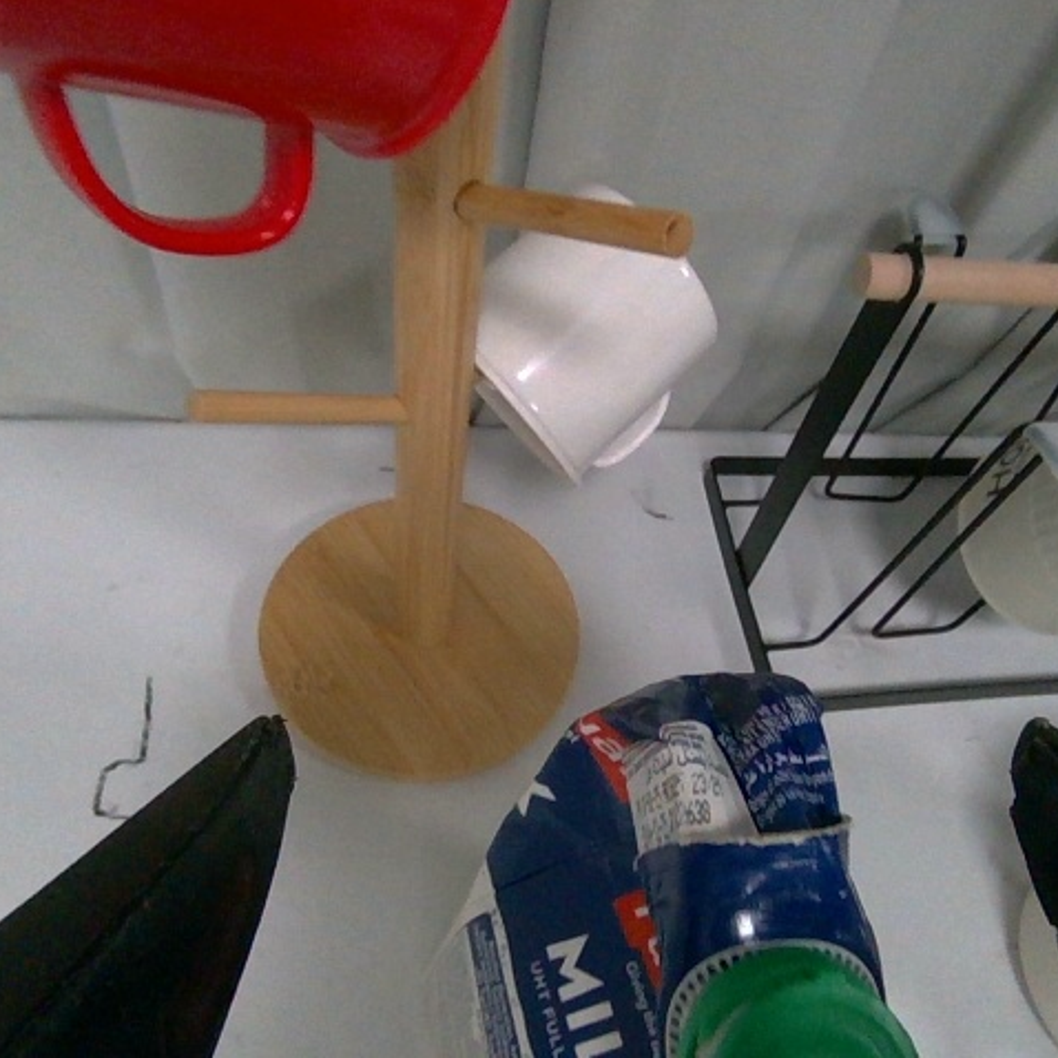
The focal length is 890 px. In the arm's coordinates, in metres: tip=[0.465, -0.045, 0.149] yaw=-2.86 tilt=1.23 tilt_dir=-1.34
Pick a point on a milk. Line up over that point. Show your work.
Milk: pixel (722, 862)
Spot straight below the gripper: (506, 986)
Gap right in the picture ≈ 0.018 m
Gap up in the picture ≈ -0.005 m, ignoring height (the point only appears above the landing spot because of the viewpoint)
Picture right, in the arm's axes = (cos(yaw), sin(yaw)) = (cos(-2.86), sin(-2.86)) = (-0.961, -0.278)
Picture up, in the arm's axes = (-sin(yaw), cos(yaw)) = (0.278, -0.961)
Move = gap right × picture right + gap up × picture up = 0.018 × (-0.961, -0.278) + (-0.005) × (0.278, -0.961) = (-0.019, 0.000) m
New position = tip + move = (0.465, -0.045) + (-0.019, 0.000) = (0.446, -0.045) m
Distance to move = √((-0.019)² + 0.000²) = 0.019 m
Lined up to begin with (within 0.02 m)? 0.019 < 0.02, so yes
